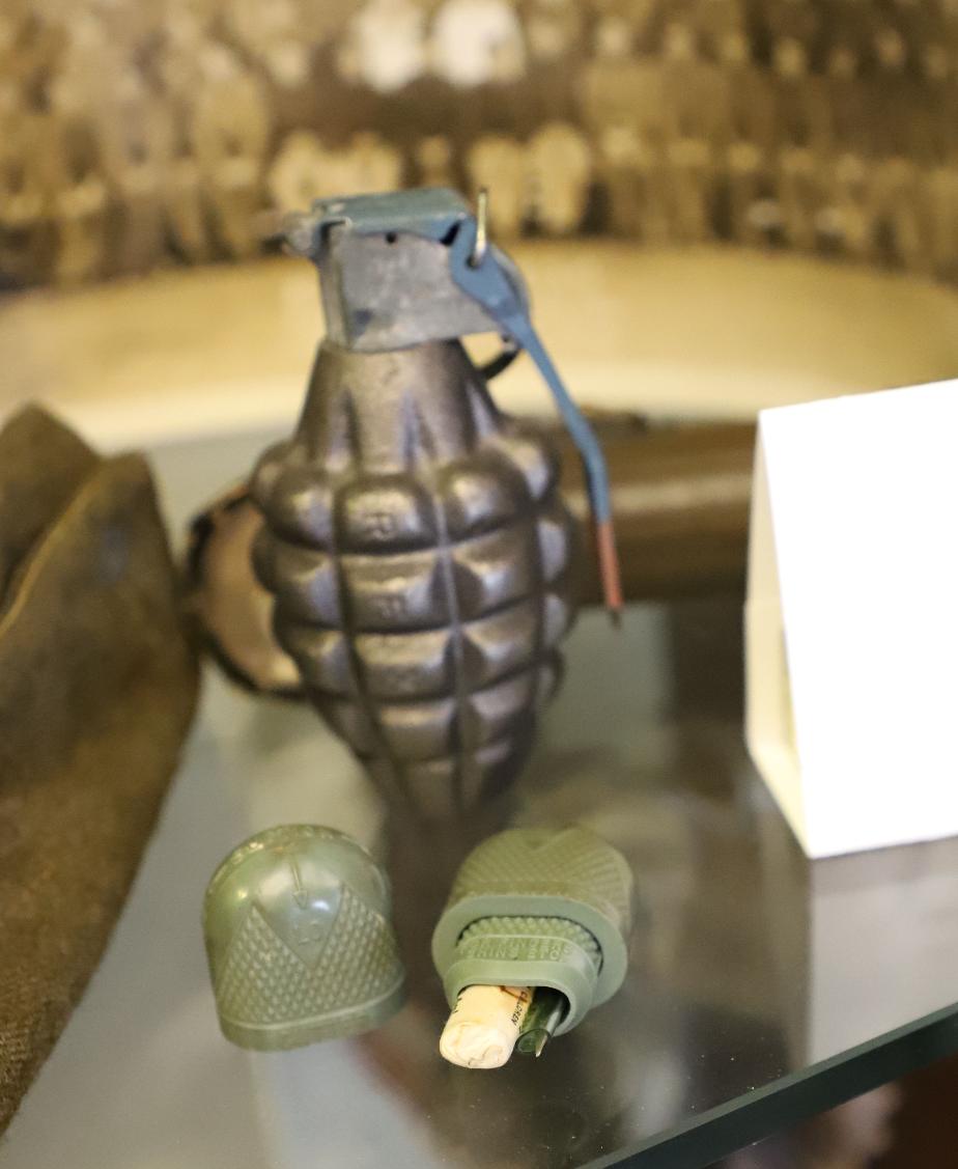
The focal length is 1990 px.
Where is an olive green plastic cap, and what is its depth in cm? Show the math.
Pixel: (300, 939)
Edge pixels: (292, 825), (309, 1041)
Size in the image = √((309 - 292)² + (1041 - 825)²) = 217 px
Physical size ≈ 3.2 cm
Distance = focal length · physical size / size in the image = 1990 · 3.2 / 217 = 29.3 cm
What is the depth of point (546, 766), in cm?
35.6
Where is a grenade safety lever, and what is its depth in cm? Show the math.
Pixel: (437, 301)
Edge pixels: (339, 199), (619, 609)
Size in the image = √((619 - 339)² + (609 - 199)²) = 496 px
Physical size ≈ 7.7 cm
Distance = focal length · physical size / size in the image = 1990 · 7.7 / 496 = 30.9 cm
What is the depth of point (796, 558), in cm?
30.9
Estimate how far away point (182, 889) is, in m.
0.33
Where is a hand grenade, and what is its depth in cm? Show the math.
Pixel: (416, 507)
Edge pixels: (393, 194), (440, 807)
Size in the image = √((440 - 393)² + (807 - 194)²) = 615 px
Physical size ≈ 9.9 cm
Distance = focal length · physical size / size in the image = 1990 · 9.9 / 615 = 32.0 cm
